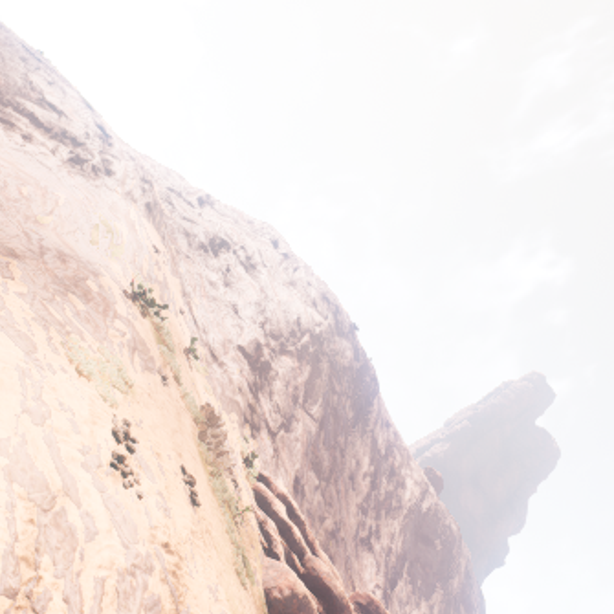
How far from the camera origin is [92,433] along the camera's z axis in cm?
845

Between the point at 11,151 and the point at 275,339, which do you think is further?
the point at 275,339

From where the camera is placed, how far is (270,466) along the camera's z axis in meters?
25.6

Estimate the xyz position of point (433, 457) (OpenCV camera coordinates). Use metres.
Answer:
(16.79, 19.74, 78.43)

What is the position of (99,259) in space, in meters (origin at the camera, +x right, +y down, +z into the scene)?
(-5.50, -1.29, 15.74)

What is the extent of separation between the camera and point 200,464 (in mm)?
13664

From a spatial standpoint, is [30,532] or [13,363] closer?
[30,532]

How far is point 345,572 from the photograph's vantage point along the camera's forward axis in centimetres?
3452

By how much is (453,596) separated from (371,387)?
2464 centimetres

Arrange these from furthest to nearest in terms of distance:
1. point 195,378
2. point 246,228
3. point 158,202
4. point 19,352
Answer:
point 246,228
point 158,202
point 195,378
point 19,352

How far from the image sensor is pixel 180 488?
10.7m

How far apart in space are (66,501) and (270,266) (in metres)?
29.3

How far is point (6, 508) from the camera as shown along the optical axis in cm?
583

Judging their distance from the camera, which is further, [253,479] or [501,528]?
[501,528]

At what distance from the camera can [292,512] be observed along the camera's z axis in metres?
21.0

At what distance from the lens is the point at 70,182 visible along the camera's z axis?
17.6 meters

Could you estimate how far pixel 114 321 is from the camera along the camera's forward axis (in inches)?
509

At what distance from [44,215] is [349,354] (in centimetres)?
2997

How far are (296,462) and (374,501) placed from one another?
19.9 m

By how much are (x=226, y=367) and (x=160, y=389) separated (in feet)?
38.3

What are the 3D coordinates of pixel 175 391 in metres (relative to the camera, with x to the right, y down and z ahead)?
(-3.33, 2.10, 15.12)

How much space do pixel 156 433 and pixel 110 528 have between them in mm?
3753

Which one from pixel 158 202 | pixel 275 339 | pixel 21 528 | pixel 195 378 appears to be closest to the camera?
pixel 21 528
